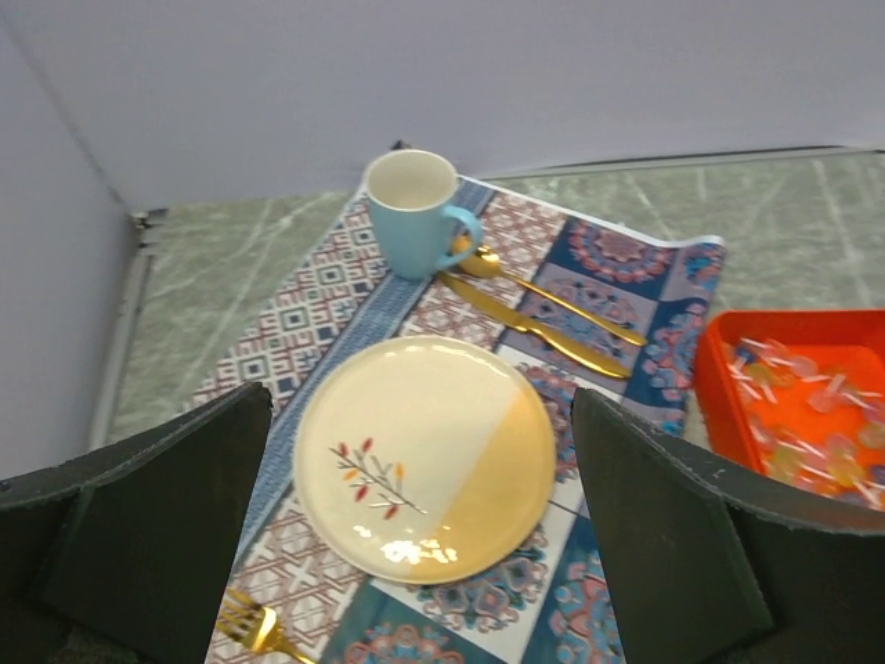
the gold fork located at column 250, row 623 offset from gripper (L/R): 12.5 centimetres left
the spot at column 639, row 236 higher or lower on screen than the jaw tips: higher
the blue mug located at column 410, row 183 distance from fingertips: 39.3 centimetres
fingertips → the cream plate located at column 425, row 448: 29.8 centimetres
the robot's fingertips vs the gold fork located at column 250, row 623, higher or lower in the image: higher
